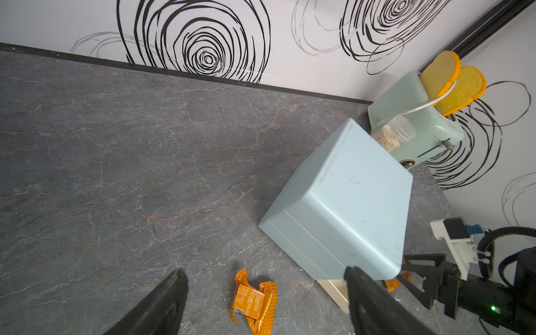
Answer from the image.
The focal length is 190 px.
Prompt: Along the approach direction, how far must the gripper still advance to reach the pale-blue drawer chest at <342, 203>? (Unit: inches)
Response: 4.4 inches

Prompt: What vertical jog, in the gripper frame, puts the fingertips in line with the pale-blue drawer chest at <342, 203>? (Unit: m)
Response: Down: 0.042 meters

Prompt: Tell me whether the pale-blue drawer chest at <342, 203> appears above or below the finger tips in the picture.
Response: Above

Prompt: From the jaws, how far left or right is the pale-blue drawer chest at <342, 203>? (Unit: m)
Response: Right: 0.088 meters

